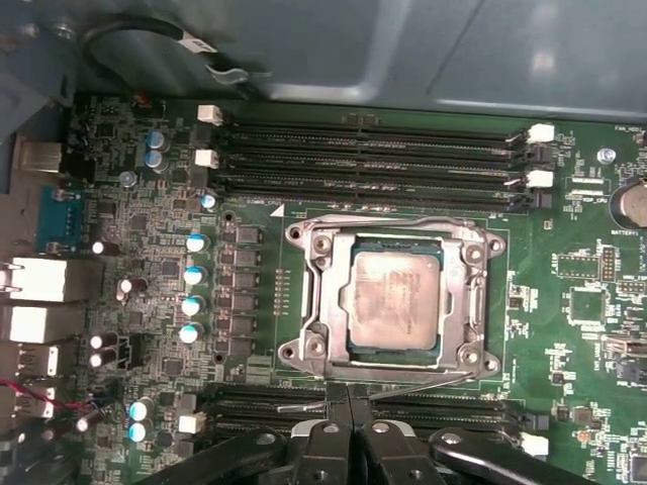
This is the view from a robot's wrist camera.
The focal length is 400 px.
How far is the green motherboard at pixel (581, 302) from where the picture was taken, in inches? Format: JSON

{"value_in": 7.4}

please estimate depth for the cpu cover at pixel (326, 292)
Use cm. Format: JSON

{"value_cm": 18.2}

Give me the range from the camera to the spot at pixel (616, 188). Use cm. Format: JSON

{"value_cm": 19.0}

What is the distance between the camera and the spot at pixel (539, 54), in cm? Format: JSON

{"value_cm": 14.2}

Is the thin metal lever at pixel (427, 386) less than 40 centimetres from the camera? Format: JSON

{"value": true}

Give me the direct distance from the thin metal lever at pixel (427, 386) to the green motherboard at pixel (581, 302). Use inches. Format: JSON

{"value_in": 3.3}

